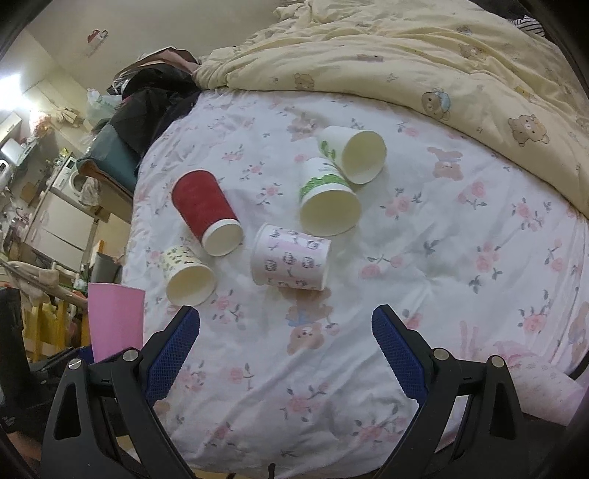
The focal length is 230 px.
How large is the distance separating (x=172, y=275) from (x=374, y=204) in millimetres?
262

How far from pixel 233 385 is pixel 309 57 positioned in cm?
61.0

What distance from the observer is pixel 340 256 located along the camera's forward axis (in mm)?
256

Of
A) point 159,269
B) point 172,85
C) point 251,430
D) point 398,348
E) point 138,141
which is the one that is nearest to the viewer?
point 398,348

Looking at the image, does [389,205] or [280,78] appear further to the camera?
[280,78]

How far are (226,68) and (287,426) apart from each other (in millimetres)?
894

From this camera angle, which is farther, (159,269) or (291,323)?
(159,269)

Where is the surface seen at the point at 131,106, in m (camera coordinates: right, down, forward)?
(-0.615, -0.520, 0.590)

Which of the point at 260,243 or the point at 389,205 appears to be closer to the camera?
the point at 260,243

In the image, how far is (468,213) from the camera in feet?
0.666

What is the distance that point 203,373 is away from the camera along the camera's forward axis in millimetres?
237

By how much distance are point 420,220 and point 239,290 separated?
0.238 metres

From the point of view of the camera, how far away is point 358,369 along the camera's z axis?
184mm

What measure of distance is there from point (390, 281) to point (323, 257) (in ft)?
0.250

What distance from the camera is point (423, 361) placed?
0.065m

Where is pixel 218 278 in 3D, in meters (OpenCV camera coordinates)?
(-0.107, 0.055, 0.306)

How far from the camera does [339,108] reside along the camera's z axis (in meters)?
0.357

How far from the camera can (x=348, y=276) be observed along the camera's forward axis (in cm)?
24.0

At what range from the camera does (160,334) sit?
3.16 inches

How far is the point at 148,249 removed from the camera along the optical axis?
0.380 m

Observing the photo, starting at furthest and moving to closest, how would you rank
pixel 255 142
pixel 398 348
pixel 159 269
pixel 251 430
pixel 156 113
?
pixel 156 113
pixel 255 142
pixel 159 269
pixel 251 430
pixel 398 348

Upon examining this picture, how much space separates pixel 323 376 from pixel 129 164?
741 mm

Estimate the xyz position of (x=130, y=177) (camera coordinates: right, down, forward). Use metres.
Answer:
(-0.494, -0.191, 0.538)
